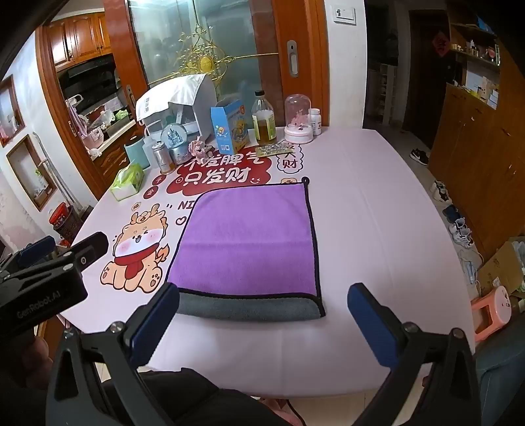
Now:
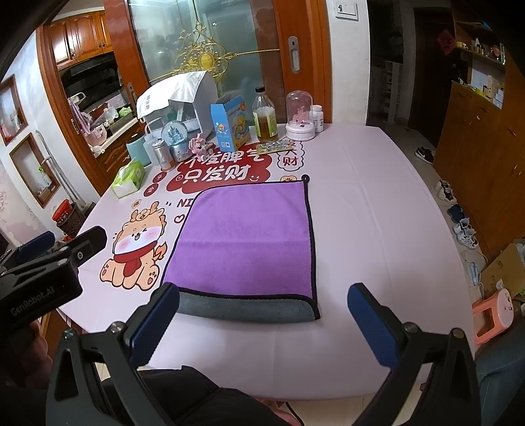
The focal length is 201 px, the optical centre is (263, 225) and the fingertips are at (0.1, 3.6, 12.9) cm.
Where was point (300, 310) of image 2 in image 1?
[305, 308]
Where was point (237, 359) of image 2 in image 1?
[242, 359]
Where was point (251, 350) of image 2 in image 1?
[256, 349]
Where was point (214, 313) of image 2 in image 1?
[218, 313]
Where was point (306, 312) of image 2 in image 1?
[311, 309]
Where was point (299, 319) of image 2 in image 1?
[304, 317]
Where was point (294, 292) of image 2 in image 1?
[298, 290]
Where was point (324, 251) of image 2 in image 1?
[326, 250]
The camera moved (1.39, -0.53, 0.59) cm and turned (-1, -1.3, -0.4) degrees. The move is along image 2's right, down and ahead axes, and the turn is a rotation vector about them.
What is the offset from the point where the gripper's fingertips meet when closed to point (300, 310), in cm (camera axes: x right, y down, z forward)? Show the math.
Match in image 1: (305, 308)
Lens distortion: small
Corrected for the turn = (305, 308) rotated by (1, 1.3, 0.4) degrees = (309, 305)
Disparity in x = 309 − 300 = 9 px, too small to triangulate
Depth by eye ≈ 28.3 cm
Right of the camera ≈ 5.7 cm
Down from the camera ≈ 13.0 cm
From the fingertips = (right, down, depth) − fingertips = (5.7, 13.0, 28.3) − (0.1, 3.6, 12.9) = (5.6, 9.4, 15.4) cm
Between the fingers? no
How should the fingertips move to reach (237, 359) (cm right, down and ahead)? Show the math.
Match in image 1: (242, 359)
Lens distortion: too large to triangulate
Depth by eye ≈ 25.7 cm
Right of the camera ≈ -4.0 cm
Down from the camera ≈ 20.6 cm
From the fingertips = (right, down, depth) − fingertips = (-4.0, 20.6, 25.7) − (0.1, 3.6, 12.9) = (-4.1, 17.0, 12.8) cm
Between the fingers? no
